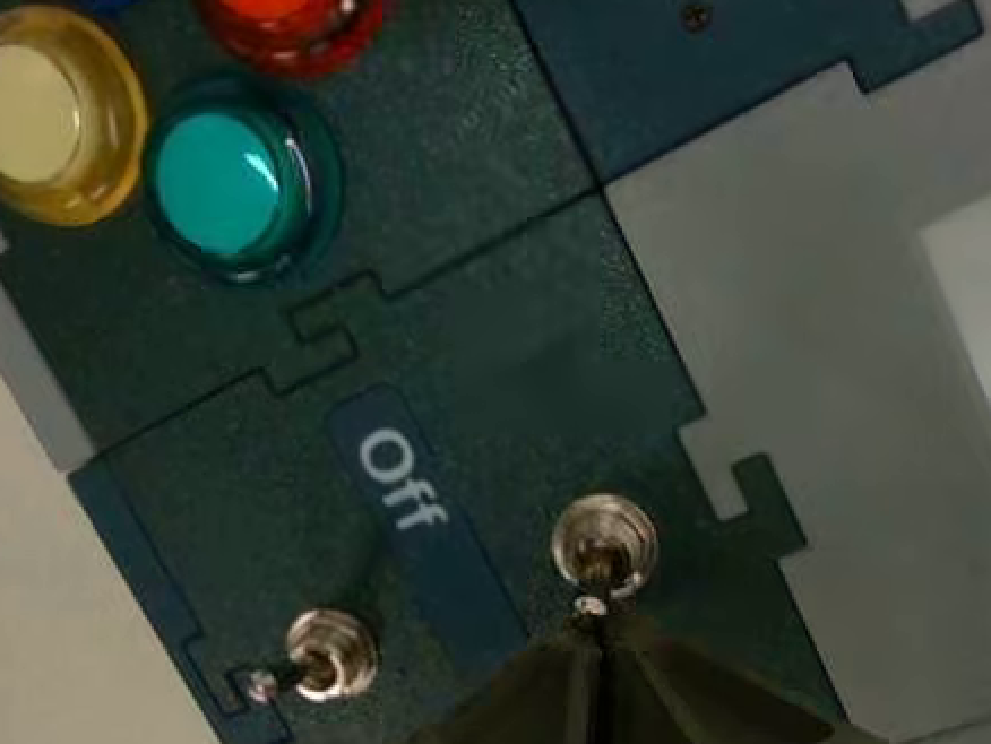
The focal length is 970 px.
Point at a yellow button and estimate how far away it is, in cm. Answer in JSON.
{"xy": [50, 114], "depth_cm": 14.6}
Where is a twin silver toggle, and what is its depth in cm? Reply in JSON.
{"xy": [324, 656], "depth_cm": 16.7}
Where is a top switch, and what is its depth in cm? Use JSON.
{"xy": [605, 543], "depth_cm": 15.4}
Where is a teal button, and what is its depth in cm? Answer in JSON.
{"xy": [231, 179], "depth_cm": 14.3}
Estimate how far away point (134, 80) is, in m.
0.150
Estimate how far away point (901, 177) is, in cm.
13.2
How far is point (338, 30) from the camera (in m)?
0.139
